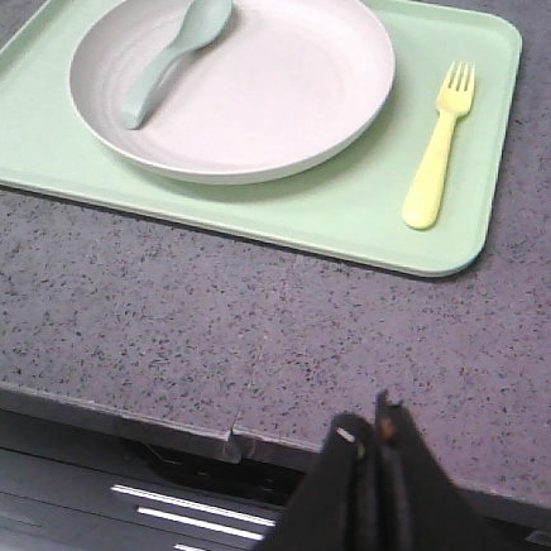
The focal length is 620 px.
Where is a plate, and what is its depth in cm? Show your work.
Pixel: (268, 101)
Endpoints: (70, 92), (388, 92)
Size in the image = 388 − 70 = 318 px
Physical size ≈ 21.1 cm
Distance from the camera = focal length × physical size / size in the image = 620 × 21.1 / 318 = 41.1 cm
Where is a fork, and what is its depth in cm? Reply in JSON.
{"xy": [454, 101], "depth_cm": 45.6}
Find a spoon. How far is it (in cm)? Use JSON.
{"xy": [206, 25], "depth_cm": 48.2}
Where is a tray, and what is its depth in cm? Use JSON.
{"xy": [27, 139], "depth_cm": 42.7}
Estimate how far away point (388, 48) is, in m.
0.447
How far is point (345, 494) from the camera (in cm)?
8.4
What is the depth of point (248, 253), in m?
0.383
